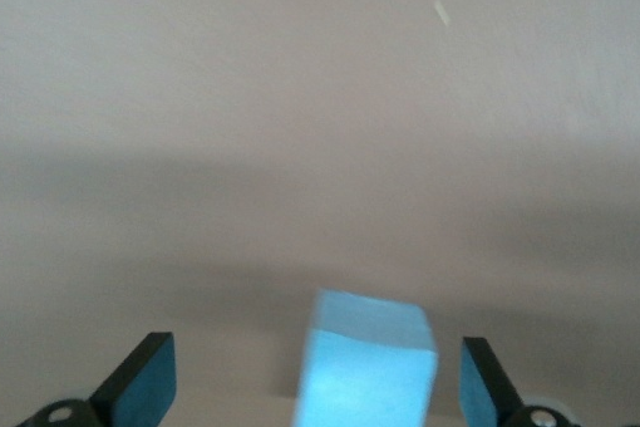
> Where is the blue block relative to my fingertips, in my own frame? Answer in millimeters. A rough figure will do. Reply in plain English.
The displacement from the fingertips to the blue block in the end-effector frame is 17 mm to the right, 25 mm down and 31 mm forward.
